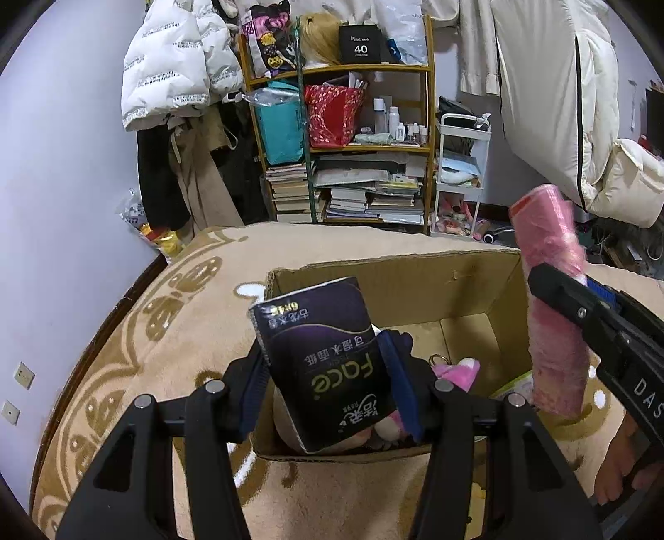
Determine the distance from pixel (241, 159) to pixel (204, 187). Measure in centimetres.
21.1 centimeters
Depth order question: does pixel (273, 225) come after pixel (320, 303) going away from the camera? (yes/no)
yes
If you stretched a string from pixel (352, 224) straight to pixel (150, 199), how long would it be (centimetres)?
Somewhere around 87.9 centimeters.
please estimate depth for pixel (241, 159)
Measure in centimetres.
102.2 centimeters from the camera.
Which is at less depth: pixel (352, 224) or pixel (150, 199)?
Should be pixel (150, 199).
